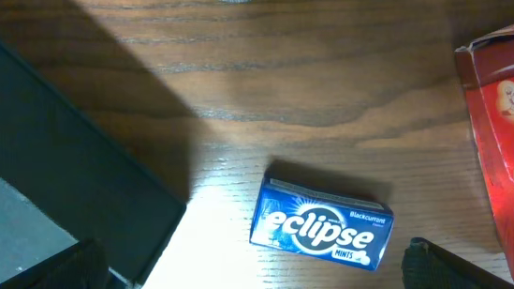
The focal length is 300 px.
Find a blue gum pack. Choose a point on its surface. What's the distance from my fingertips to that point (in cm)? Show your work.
Where the fingertips would meet: pixel (253, 262), depth ≈ 9.5 cm
Blue gum pack: pixel (311, 222), depth ≈ 17.1 cm
Ahead = object depth − fingertip depth = 17.1 − 9.5 = 7.6 cm
Right of the fingertips ≈ 3.3 cm
Down from the fingertips ≈ 0.6 cm
Distance = √(ahead² + right² + down²) = √(7.6² + 3.3² + 0.6²) = 8.3 cm
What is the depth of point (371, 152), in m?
0.184
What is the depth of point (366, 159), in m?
0.185
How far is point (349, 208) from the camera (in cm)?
16.9
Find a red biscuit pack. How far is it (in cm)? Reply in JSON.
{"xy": [506, 61], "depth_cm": 13.6}
